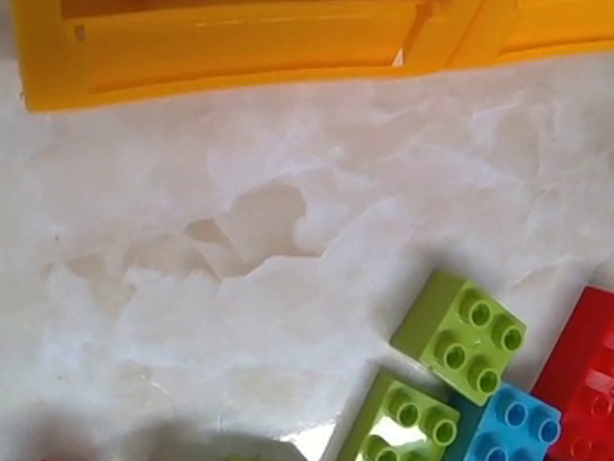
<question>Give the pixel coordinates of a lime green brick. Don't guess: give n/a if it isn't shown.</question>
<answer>(x=458, y=329)</answer>
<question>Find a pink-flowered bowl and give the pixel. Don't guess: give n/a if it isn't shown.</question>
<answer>n/a</answer>
